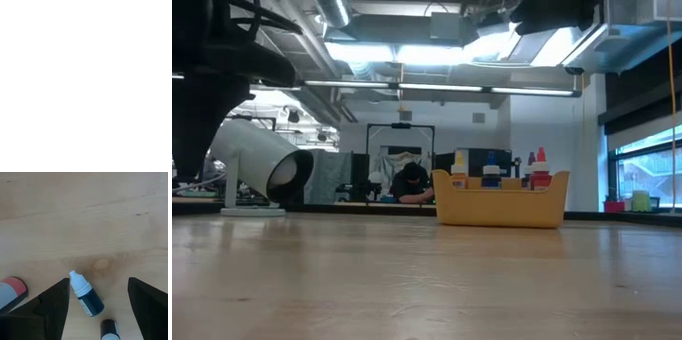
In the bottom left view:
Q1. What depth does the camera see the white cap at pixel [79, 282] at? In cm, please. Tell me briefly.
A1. 14.6 centimeters, roughly.

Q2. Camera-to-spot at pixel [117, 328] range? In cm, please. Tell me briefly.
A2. Around 16.2 centimeters.

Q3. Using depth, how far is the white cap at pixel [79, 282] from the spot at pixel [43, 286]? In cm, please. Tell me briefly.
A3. roughly 4.6 centimeters

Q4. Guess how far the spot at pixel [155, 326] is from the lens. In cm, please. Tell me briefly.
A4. Approximately 7.1 centimeters.

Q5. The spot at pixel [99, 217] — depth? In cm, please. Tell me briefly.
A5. Maybe 14.8 centimeters.

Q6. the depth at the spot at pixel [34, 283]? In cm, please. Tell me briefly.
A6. Somewhere near 16.7 centimeters.

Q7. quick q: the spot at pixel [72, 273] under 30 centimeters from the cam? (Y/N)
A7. Y.

